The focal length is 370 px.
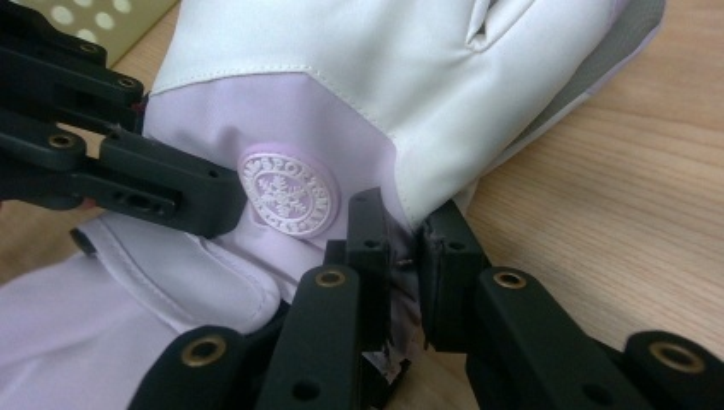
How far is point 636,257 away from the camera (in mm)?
117

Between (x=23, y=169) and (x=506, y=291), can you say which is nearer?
(x=506, y=291)

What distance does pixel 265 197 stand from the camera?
3.72 inches

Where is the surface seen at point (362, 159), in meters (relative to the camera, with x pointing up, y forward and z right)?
(0.011, 0.094, 0.000)

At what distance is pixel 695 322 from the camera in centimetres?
10.6

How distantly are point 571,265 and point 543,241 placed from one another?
1.1 centimetres

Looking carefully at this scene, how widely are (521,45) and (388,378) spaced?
0.086 meters

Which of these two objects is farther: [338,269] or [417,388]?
[417,388]

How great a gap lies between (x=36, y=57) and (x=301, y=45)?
93 mm

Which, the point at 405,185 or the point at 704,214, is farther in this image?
the point at 704,214

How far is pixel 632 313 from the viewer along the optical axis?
0.111 meters

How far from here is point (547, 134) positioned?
0.143m

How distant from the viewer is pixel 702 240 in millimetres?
115

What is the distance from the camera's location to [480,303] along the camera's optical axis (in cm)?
7.0

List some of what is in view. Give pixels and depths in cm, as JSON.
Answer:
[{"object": "round embossed snowflake badge", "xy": [284, 195], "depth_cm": 9.4}]

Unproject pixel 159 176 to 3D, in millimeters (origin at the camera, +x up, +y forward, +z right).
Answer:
(6, 85, -47)

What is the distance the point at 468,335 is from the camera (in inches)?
3.14

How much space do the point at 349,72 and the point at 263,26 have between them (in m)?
0.021
